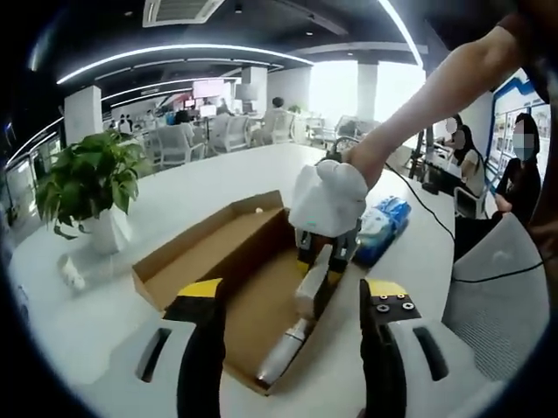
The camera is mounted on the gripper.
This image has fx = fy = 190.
The shoe box seen at <196, 253> and the white table seen at <209, 178>: which of them is farther from the lens? the white table
I need the actual distance from the white table seen at <209, 178> to the blue packet seen at <384, 228>, not the on-screen one. In m, please. about 0.663 meters
Which one is closer up, the blue packet seen at <384, 228> or the point at <404, 91>? the blue packet seen at <384, 228>
